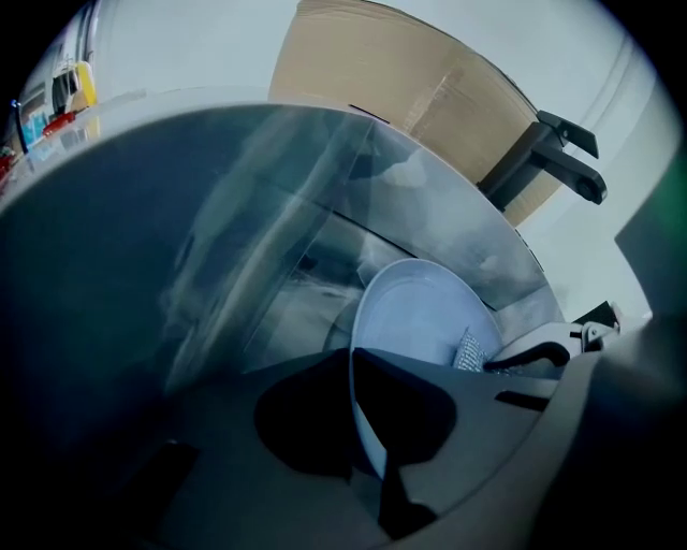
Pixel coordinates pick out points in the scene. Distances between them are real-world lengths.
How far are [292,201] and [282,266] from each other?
0.054 metres

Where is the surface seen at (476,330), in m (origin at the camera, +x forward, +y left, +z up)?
(0.168, -0.166, -0.075)

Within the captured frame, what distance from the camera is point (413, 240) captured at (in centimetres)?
22.4

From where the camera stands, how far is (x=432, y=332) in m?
0.169

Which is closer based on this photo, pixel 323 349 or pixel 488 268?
pixel 323 349

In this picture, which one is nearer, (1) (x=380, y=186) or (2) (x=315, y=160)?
(2) (x=315, y=160)

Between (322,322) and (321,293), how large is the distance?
28 mm

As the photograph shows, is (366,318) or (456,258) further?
(456,258)

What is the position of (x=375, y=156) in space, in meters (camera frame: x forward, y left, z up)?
(0.156, -0.032, 0.128)

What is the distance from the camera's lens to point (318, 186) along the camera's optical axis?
9.1cm

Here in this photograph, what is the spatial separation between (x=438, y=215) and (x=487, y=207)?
65mm

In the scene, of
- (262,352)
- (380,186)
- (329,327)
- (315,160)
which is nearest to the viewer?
(315,160)

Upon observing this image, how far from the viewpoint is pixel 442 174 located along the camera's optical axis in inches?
5.83

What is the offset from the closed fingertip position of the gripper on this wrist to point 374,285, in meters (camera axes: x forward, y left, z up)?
(0.031, -0.017, 0.042)

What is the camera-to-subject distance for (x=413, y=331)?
0.159 metres

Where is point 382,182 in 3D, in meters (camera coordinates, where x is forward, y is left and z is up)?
(0.176, -0.044, 0.107)

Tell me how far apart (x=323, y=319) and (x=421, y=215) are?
0.568 ft

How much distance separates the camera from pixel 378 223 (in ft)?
0.727

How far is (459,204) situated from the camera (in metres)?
0.165

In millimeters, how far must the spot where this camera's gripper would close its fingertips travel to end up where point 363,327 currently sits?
25

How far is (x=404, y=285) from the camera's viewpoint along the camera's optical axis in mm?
175

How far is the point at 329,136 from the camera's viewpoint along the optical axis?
6.1 cm

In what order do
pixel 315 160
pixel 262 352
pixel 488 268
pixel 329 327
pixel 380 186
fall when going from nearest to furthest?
pixel 315 160 → pixel 262 352 → pixel 329 327 → pixel 380 186 → pixel 488 268

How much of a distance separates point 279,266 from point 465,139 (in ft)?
1.157

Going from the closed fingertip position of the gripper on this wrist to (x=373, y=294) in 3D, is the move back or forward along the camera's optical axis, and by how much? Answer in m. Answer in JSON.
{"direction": "forward", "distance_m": 0.032}

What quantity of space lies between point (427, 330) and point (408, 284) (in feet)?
0.191

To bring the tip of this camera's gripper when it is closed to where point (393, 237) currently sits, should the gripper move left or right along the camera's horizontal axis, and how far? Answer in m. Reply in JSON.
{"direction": "right", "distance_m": 0.062}
